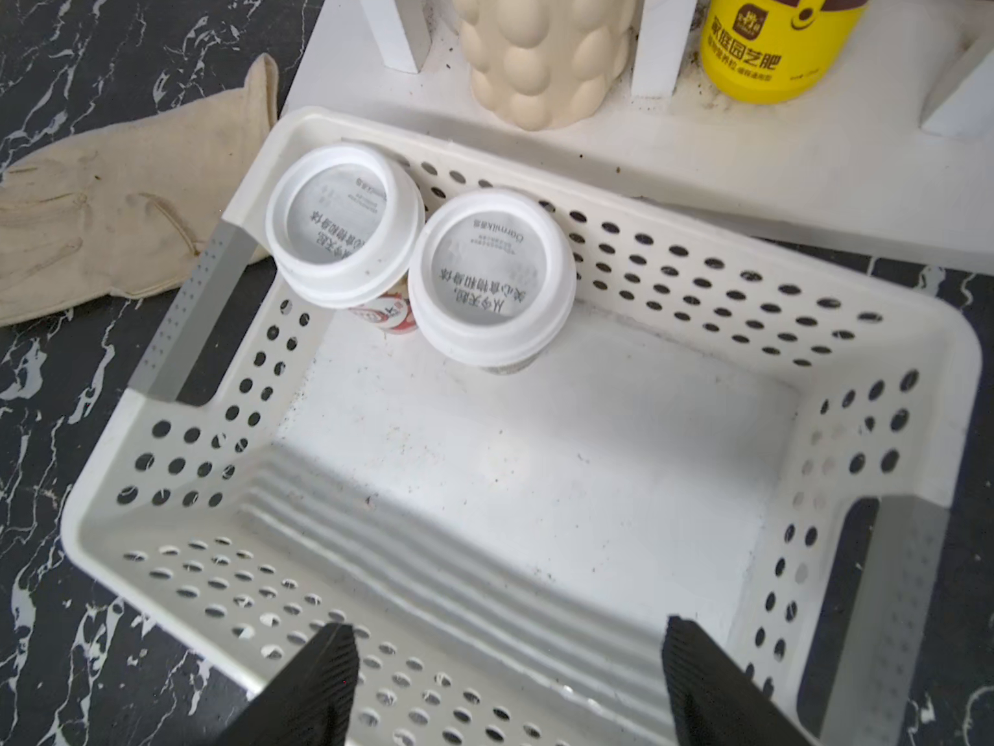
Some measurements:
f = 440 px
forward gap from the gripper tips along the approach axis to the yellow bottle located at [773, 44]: 19.9 centimetres
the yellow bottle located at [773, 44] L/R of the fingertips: Right
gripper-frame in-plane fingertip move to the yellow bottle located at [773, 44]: 12.6 centimetres to the right and 13.5 centimetres up
